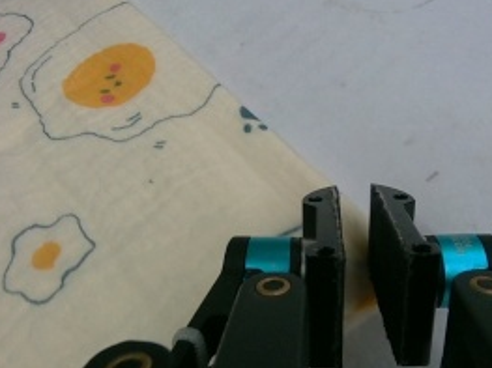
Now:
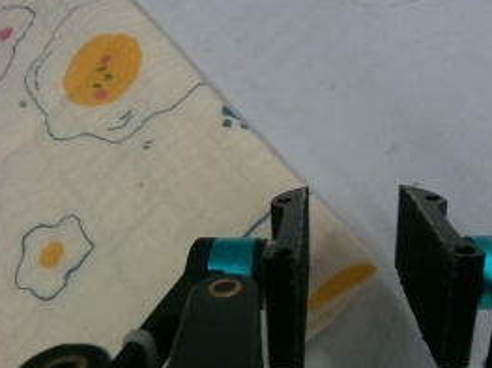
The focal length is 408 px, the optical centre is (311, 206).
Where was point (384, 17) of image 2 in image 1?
[391, 24]
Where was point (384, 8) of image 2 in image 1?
[390, 16]
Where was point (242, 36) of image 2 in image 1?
[249, 41]
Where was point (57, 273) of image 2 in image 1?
[52, 275]
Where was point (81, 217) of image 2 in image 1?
[80, 216]
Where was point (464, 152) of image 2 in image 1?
[482, 143]
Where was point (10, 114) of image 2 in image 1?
[1, 115]
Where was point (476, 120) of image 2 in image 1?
[490, 114]
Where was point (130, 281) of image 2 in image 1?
[137, 279]
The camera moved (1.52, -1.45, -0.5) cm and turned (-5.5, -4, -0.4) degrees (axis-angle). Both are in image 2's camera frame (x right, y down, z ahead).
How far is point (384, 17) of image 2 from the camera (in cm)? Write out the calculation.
Same point in image 1: (391, 24)
Lens distortion: small
Without the rotation = (391, 24) rotated by (5.5, 4, 0.4) degrees = (427, -28)
Parallax in y = -28 - 17 = -45 px
Pixels from centre = -28 - 206 = -234 px
Depth = (focal length · move down - pixels from centre · move ahead) / parallax = (408 · (-1.45) - (-234) · (-0.5)) / (-45) = (-591.6 - 117) / (-45) = -708.6 / (-45) = 15.7 cm
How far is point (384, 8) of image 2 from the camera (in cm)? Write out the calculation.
Same point in image 1: (390, 16)
Lens distortion: small
Without the rotation = (390, 16) rotated by (5.5, 4, 0.4) degrees = (427, -37)
Parallax in y = -37 - 8 = -45 px
Pixels from centre = -37 - 206 = -243 px
Depth = (focal length · move down - pixels from centre · move ahead) / parallax = (408 · (-1.45) - (-243) · (-0.5)) / (-45) = (-591.6 - 121.5) / (-45) = -713.1 / (-45) = 15.8 cm
